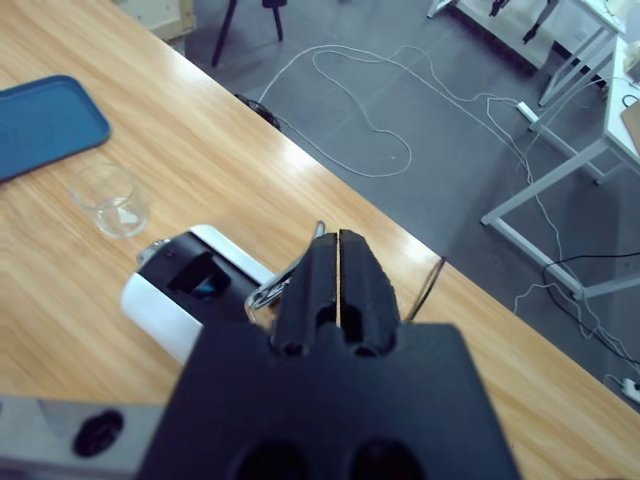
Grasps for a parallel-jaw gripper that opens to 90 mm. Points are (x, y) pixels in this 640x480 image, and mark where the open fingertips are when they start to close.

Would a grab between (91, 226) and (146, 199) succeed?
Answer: Yes

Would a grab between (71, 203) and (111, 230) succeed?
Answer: No

